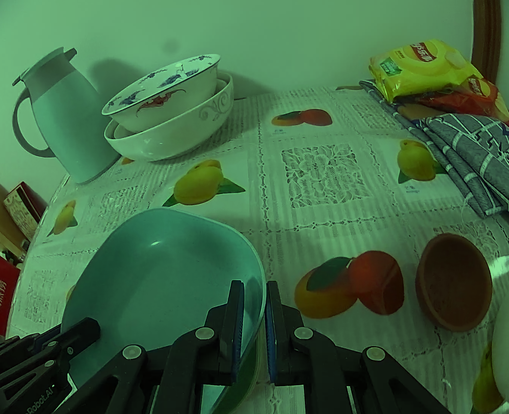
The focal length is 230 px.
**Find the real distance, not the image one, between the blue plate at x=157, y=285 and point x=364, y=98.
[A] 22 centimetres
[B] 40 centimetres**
B

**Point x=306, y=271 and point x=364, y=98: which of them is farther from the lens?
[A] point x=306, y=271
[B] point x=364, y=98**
B

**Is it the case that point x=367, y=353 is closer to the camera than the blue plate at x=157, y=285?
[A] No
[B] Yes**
B

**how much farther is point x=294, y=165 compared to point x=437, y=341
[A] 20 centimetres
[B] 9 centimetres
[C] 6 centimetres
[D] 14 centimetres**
D

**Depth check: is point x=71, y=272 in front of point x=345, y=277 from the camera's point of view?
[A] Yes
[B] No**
B

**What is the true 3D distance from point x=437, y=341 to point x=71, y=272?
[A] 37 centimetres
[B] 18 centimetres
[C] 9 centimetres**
A

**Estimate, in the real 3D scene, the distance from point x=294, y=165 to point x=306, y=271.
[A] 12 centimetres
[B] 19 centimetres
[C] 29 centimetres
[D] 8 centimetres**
A

